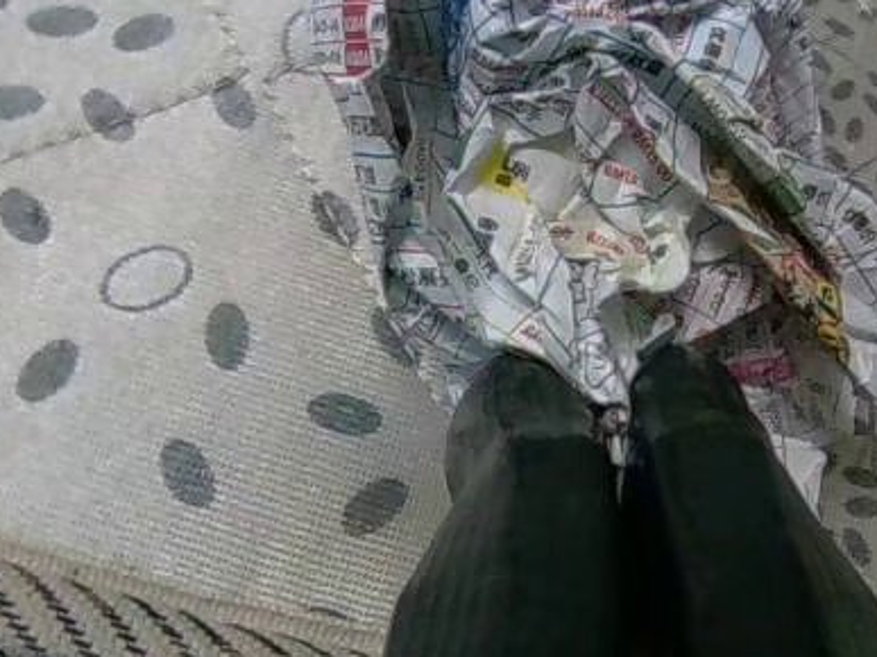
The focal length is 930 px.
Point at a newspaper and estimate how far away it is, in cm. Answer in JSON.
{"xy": [556, 39], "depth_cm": 10.0}
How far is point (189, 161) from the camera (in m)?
0.12
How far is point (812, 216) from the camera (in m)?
0.10
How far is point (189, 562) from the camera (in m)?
0.10
